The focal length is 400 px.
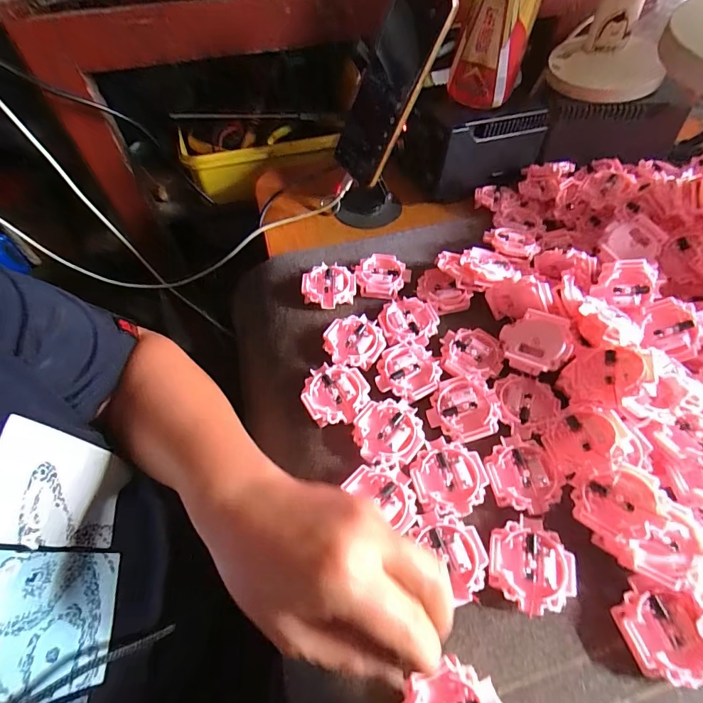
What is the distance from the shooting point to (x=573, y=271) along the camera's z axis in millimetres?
368

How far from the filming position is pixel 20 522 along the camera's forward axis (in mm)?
218

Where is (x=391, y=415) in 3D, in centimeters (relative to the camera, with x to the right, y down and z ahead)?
(3.2, 5.1, 31.3)

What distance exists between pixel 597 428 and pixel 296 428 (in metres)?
0.225

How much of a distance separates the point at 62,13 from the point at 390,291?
1.335 ft

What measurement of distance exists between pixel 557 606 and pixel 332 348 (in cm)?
24.0

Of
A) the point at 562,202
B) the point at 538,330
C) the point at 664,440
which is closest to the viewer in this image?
the point at 664,440

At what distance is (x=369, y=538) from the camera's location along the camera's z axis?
187 millimetres

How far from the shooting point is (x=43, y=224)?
706mm

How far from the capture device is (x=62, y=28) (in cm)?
40.0

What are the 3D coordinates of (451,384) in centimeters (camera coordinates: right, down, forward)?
(8.2, 2.7, 32.4)

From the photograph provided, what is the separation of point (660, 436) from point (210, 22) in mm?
561

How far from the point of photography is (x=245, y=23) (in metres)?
0.445

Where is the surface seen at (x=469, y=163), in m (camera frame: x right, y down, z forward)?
(0.136, -0.215, 0.464)

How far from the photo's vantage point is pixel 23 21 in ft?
1.265

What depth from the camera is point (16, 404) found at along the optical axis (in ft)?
0.725

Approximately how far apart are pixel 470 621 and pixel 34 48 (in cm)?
61.3

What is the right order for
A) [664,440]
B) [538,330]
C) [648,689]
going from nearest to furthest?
[648,689] < [664,440] < [538,330]

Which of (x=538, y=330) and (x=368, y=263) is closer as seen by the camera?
(x=538, y=330)

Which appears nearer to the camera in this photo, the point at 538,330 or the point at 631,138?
the point at 538,330

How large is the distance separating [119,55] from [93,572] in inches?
19.29

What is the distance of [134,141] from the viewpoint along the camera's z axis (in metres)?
0.577

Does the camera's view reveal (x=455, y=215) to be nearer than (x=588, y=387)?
No
